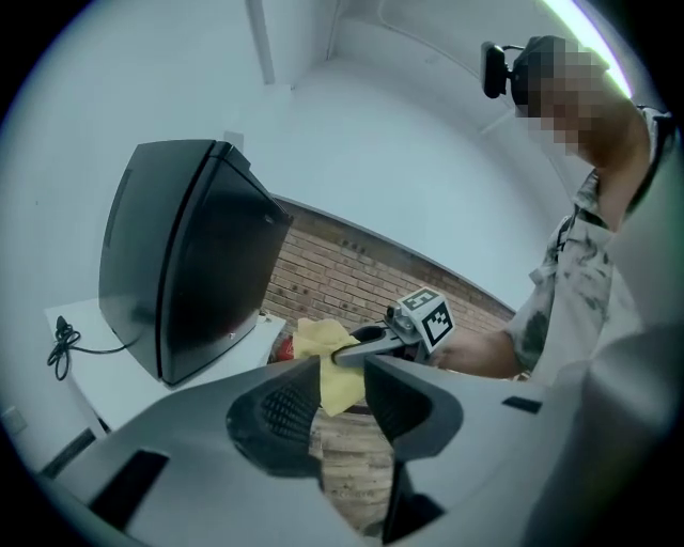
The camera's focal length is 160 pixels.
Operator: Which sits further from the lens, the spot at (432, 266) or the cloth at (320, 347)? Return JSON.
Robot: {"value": "spot at (432, 266)"}
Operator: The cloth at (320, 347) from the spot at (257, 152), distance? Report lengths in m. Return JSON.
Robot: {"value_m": 1.188}
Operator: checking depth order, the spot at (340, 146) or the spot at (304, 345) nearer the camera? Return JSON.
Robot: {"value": "spot at (304, 345)"}
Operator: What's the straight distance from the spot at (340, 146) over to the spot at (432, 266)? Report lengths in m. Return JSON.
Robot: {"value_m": 1.110}
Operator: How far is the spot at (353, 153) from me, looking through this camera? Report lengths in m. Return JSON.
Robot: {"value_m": 0.917}
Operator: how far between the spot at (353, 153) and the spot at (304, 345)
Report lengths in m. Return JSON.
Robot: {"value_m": 1.155}
